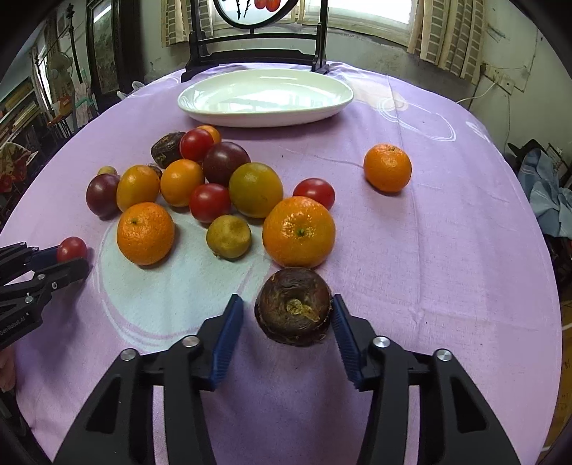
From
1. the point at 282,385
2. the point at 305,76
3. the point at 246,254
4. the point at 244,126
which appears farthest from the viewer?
the point at 305,76

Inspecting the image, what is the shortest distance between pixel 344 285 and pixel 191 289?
0.096 metres

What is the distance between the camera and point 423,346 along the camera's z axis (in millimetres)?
104

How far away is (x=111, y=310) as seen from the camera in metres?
0.111

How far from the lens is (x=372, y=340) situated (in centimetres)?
7.3

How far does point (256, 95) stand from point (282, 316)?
1.102ft

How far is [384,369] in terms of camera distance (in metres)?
0.058

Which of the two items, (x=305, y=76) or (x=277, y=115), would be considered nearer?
(x=277, y=115)

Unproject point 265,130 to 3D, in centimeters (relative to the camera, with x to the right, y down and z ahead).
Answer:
(-2.5, -12.0, 23.9)

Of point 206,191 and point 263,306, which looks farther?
point 206,191

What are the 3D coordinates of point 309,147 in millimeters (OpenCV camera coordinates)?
(24, -89, 220)

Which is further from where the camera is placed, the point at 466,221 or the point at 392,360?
the point at 466,221

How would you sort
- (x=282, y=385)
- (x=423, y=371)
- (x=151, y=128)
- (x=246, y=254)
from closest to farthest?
(x=423, y=371)
(x=282, y=385)
(x=246, y=254)
(x=151, y=128)

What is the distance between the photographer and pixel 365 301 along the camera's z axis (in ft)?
0.409

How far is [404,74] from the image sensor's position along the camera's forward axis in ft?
2.423

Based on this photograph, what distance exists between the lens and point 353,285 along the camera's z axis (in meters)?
0.131

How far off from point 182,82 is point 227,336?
0.618 meters

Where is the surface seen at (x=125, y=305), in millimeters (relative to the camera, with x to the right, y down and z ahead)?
(-110, 48, 115)

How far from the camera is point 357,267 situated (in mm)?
139

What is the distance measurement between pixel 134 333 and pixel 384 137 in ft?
1.055

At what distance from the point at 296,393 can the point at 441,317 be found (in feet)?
0.346

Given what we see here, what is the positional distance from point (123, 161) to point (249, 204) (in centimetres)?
21.2

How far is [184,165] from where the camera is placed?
0.152 meters
